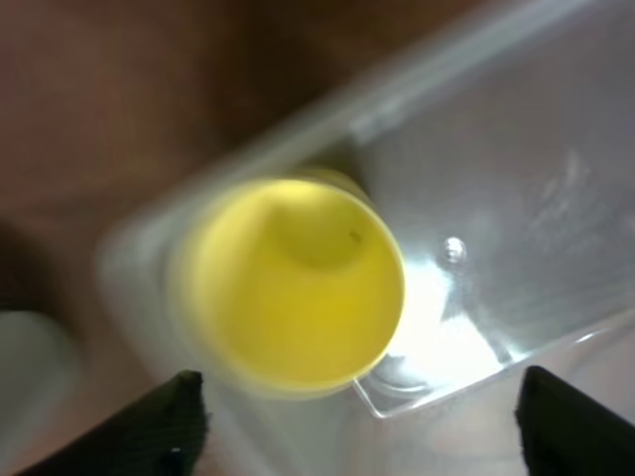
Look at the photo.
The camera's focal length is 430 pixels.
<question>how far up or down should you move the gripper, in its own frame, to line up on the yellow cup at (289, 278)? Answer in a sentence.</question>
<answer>For the arm to point straight at the yellow cup at (289, 278), its up/down shift in the gripper's own frame is 4.2 centimeters down.</answer>
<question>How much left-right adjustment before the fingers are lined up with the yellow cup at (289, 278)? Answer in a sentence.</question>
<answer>Centering the tool tip on the yellow cup at (289, 278) calls for a sideways translation of 3.2 centimeters to the left.</answer>
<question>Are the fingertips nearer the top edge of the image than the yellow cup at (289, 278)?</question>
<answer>No.</answer>
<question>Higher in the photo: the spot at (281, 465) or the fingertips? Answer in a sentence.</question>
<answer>The fingertips are higher in the photo.</answer>
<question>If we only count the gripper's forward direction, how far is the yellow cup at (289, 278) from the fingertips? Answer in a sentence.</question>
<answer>Depth-wise, along the approach, the yellow cup at (289, 278) lies in front of the fingers by 11.7 centimeters.</answer>
